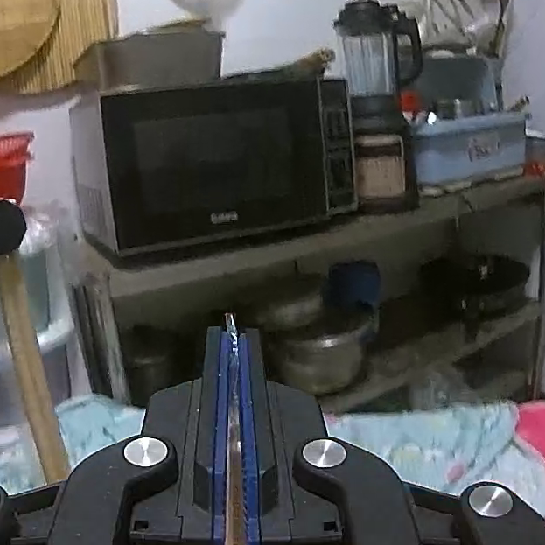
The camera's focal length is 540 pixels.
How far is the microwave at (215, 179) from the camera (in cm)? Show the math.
True size: about 26.0 cm
Edges: (205, 83), (222, 239)
Size in the image = sqrt((222 - 205)^2 + (239 - 83)^2) = 157 px
Distance = focal length * true size / size in the image = 540 * 26.0 / 157 = 89.4 cm
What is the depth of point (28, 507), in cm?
7.1
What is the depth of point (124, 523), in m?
0.065
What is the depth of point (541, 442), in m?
0.563
